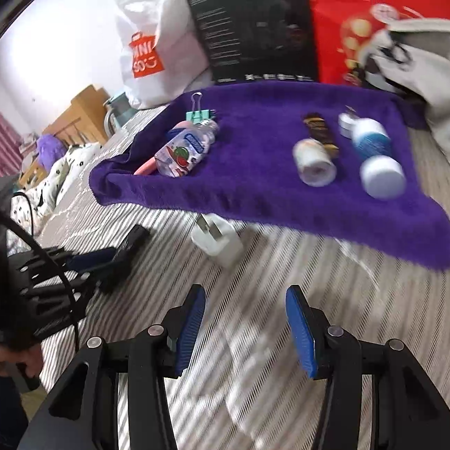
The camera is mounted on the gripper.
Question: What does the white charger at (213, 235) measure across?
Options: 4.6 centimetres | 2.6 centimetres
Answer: 2.6 centimetres

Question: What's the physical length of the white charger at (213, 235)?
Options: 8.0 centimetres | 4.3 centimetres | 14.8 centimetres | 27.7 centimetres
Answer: 4.3 centimetres

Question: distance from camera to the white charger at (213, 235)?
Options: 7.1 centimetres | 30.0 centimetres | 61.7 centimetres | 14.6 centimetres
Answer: 14.6 centimetres

